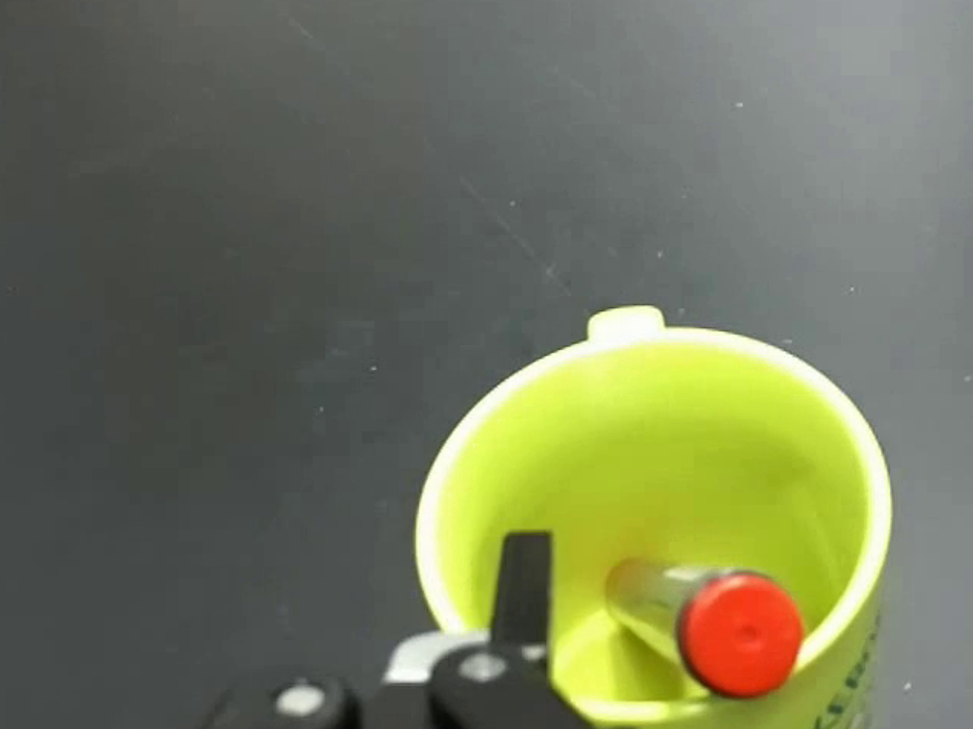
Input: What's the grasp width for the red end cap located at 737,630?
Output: 1.9 cm.
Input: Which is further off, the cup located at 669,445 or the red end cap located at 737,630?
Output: The cup.
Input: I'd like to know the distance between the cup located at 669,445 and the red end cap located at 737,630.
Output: 8.2 cm.
